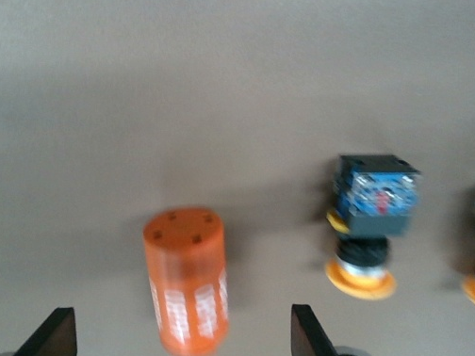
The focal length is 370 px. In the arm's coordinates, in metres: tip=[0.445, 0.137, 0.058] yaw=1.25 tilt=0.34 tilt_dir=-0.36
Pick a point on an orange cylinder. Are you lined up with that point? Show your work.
Orange cylinder: pixel (187, 283)
Going straight down, the gripper lands at: (189, 270)
Offset right in the image ~ -0.002 m
Offset up in the image ~ -0.008 m
Image right, in the arm's axes = (cos(yaw), sin(yaw)) = (cos(1.25), sin(1.25)) = (0.315, 0.949)
Image up, in the arm's axes = (-sin(yaw), cos(yaw)) = (-0.949, 0.315)
Move = offset right * image right + offset up * image up = -0.002 * (0.315, 0.949) + (-0.008) * (-0.949, 0.315) = (0.007, -0.004) m
Target = tip + move = (0.445, 0.137) + (0.007, -0.004) = (0.452, 0.133) m
Distance to move = sqrt(0.007**2 + (-0.004)**2) = 0.008 m
Lined up (within 0.02 m)? 0.008 < 0.02, so yes
